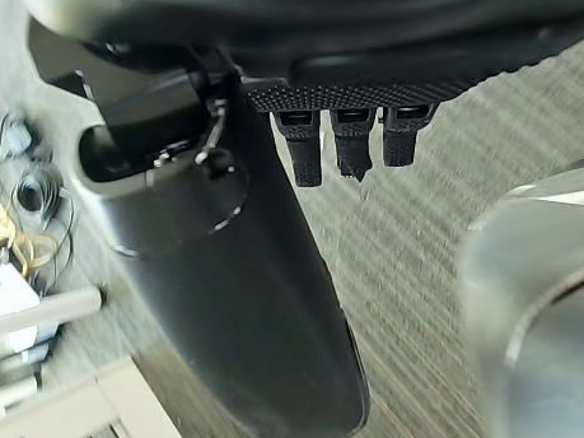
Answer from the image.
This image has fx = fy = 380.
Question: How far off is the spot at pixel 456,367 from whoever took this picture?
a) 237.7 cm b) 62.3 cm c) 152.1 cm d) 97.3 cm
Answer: b

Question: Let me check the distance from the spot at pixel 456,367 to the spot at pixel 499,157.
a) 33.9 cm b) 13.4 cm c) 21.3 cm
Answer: a

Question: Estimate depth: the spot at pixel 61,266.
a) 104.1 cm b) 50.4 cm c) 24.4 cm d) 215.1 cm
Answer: a

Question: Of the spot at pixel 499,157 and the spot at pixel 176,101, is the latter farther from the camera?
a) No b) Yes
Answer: a

